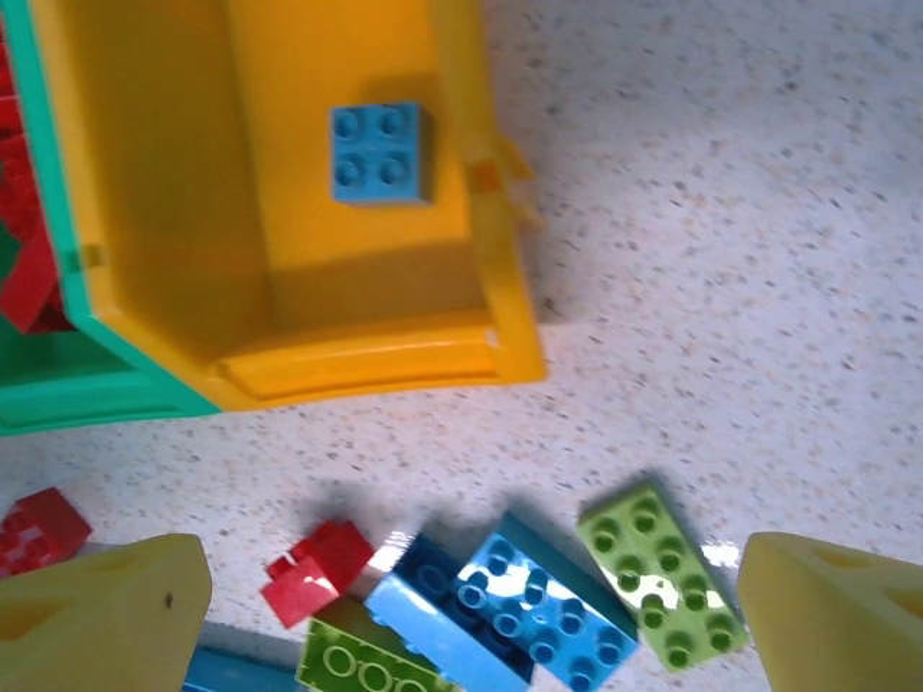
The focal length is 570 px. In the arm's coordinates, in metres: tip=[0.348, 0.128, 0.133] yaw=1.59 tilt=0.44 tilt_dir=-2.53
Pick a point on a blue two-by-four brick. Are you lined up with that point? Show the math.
Blue two-by-four brick: at (541, 613)
Where the gripper would land: (553, 412)
Gap right in the image ≈ -0.001 m
Gap up in the image ≈ -0.071 m
Image right, in the arm's axes = (cos(yaw), sin(yaw)) = (cos(1.59), sin(1.59)) = (-0.019, 1.000)
Image up, in the arm's axes = (-sin(yaw), cos(yaw)) = (-1.000, -0.019)
Move = gap right × image right + gap up × image up = -0.001 × (-0.019, 1.000) + (-0.071) × (-1.000, -0.019) = (0.071, 0.000) m
Goal = tip + move = (0.348, 0.128) + (0.071, 0.000) = (0.419, 0.128) m
Length of the move = √(0.071² + 0.000²) = 0.071 m
Lined up (within 0.02 m)? 0.071 ≥ 0.02, so no
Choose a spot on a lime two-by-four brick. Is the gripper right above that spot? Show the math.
Lime two-by-four brick: at (656, 570)
Where the gripper would land: (553, 412)
Gap right in the image ≈ 0.038 m
Gap up in the image ≈ -0.054 m
Image right, in the arm's axes = (cos(yaw), sin(yaw)) = (cos(1.59), sin(1.59)) = (-0.019, 1.000)
Image up, in the arm's axes = (-sin(yaw), cos(yaw)) = (-1.000, -0.019)
Move = gap right × image right + gap up × image up = 0.038 × (-0.019, 1.000) + (-0.054) × (-1.000, -0.019) = (0.053, 0.039) m
Goal = tip + move = (0.348, 0.128) + (0.053, 0.039) = (0.401, 0.167) m
Length of the move = √(0.053² + 0.039²) = 0.066 m
Lined up (within 0.02 m)? 0.066 ≥ 0.02, so no
